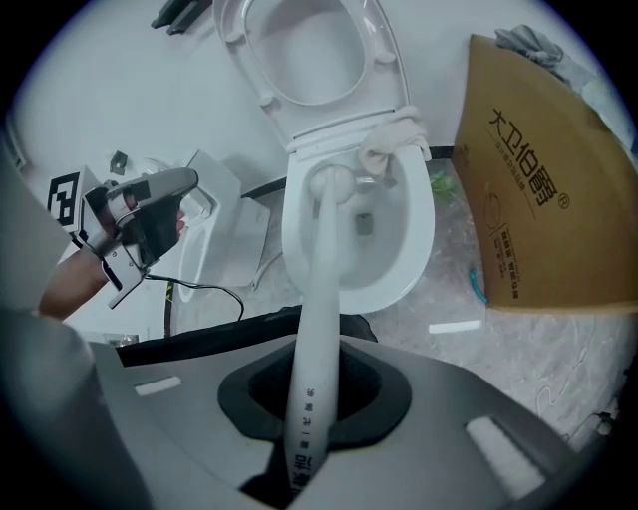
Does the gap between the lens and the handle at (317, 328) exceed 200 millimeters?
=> No.
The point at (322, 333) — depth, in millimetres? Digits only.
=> 87
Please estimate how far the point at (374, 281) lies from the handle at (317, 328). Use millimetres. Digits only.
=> 200
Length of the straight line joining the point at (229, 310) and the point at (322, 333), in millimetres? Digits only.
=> 1161
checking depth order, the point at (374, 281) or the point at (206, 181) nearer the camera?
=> point at (374, 281)
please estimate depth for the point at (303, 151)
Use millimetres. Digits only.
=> 398
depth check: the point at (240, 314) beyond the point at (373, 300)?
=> Yes.
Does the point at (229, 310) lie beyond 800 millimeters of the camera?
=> Yes.
